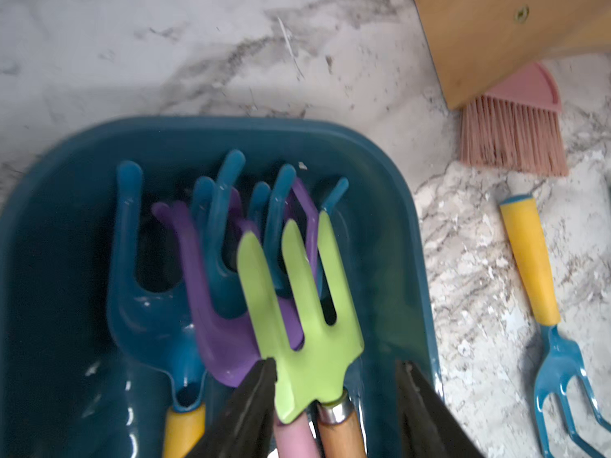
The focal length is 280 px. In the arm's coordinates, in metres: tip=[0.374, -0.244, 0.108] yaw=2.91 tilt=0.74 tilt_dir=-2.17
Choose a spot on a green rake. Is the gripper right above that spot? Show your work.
Green rake: pixel (302, 305)
Where the gripper would land: (300, 339)
Error right in the picture ≈ 0.001 m
Error up in the picture ≈ 0.017 m
Picture right, in the arm's axes = (cos(yaw), sin(yaw)) = (cos(2.91), sin(2.91)) = (-0.973, 0.230)
Picture up, in the arm's axes = (-sin(yaw), cos(yaw)) = (-0.230, -0.973)
Move = error right × picture right + error up × picture up = 0.001 × (-0.973, 0.230) + 0.017 × (-0.230, -0.973) = (-0.005, -0.016) m
Goal = tip + move = (0.374, -0.244) + (-0.005, -0.016) = (0.369, -0.260) m
Distance to move = √((-0.005)² + (-0.016)²) = 0.017 m
Lined up (within 0.02 m)? 0.017 < 0.02, so yes
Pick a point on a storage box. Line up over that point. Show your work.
Storage box: pixel (64, 222)
Where the gripper would land: (300, 339)
Error right in the picture ≈ -0.102 m
Error up in the picture ≈ 0.051 m
Picture right, in the arm's axes = (cos(yaw), sin(yaw)) = (cos(2.91), sin(2.91)) = (-0.973, 0.230)
Picture up, in the arm's axes = (-sin(yaw), cos(yaw)) = (-0.230, -0.973)
Move = error right × picture right + error up × picture up = -0.102 × (-0.973, 0.230) + 0.051 × (-0.230, -0.973) = (0.088, -0.073) m
Goal = tip + move = (0.374, -0.244) + (0.088, -0.073) = (0.462, -0.317) m
Distance to move = √(0.088² + (-0.073)²) = 0.114 m
Lined up to begin with (within 0.02 m)? 0.114 ≥ 0.02, so no
